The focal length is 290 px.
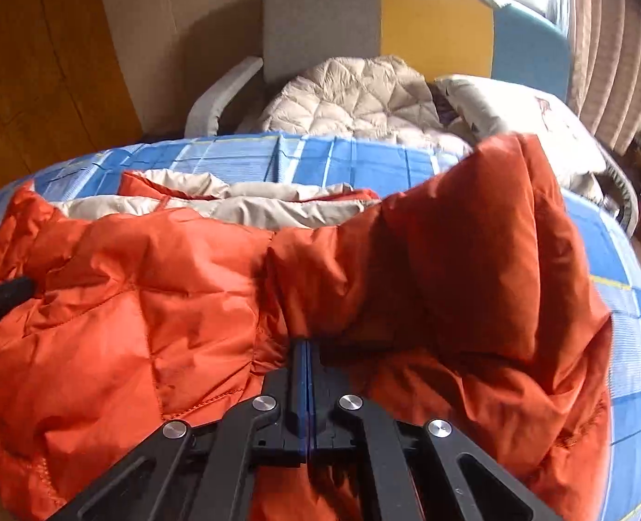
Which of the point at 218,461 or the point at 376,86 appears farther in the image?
the point at 376,86

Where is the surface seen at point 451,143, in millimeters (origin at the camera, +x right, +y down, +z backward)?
(278, -248, -519)

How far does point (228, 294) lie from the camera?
0.371 ft

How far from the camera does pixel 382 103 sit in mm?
648

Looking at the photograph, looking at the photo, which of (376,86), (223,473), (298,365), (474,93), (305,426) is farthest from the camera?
(376,86)

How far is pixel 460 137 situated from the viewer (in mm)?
575

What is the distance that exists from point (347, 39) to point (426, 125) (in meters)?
0.360

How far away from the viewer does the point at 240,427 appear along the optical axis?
2.41 inches

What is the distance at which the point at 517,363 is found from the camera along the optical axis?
8.7 centimetres

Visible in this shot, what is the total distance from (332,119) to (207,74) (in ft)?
2.833

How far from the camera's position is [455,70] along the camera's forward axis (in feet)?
2.187

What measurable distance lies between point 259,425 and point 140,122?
1.834 meters

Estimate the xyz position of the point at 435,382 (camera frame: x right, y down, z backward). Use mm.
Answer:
(46, 47, -99)

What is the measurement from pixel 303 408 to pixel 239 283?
6.3 centimetres

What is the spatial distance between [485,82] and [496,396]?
29.81 inches

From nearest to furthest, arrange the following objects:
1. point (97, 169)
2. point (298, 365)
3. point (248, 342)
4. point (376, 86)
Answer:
1. point (298, 365)
2. point (248, 342)
3. point (97, 169)
4. point (376, 86)

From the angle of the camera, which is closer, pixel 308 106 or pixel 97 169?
pixel 97 169

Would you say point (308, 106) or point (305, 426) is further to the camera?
point (308, 106)

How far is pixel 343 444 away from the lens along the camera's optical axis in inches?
2.48

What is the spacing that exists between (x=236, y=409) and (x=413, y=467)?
0.053m

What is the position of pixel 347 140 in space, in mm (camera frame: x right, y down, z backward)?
(37, -159, -353)

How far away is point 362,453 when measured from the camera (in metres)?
0.058

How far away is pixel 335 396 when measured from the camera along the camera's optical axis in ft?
0.258
